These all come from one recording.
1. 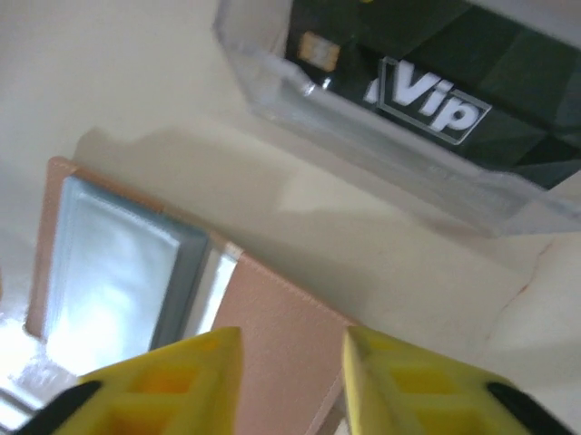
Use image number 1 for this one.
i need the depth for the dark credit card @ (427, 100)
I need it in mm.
94 mm
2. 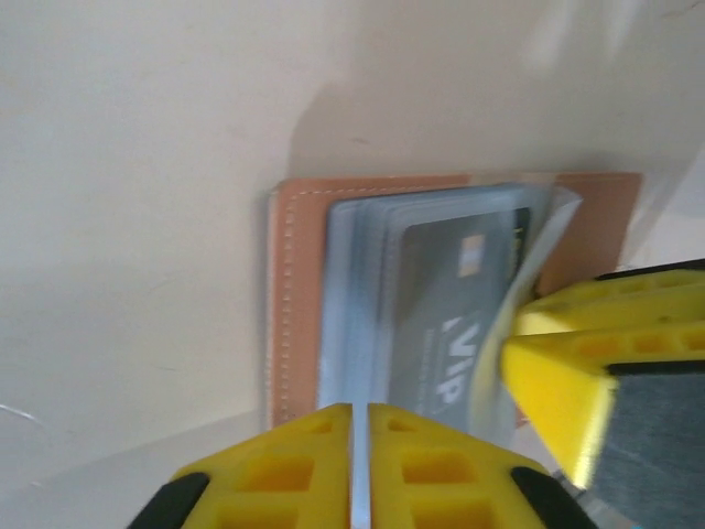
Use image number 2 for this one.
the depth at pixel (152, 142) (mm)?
76 mm
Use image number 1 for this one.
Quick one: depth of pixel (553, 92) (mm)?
81 mm
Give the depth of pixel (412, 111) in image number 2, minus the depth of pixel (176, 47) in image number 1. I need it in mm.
-33 mm
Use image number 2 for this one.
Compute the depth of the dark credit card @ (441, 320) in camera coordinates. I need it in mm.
113 mm
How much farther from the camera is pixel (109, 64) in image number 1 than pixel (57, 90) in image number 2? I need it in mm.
81 mm
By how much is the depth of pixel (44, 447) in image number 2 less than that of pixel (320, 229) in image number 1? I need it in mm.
60 mm
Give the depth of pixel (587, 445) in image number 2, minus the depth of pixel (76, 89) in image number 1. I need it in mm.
-48 mm
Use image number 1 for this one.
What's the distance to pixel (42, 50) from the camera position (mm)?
155 mm
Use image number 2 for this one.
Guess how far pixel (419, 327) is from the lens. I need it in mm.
108 mm
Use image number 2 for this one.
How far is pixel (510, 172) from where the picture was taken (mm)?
135 mm
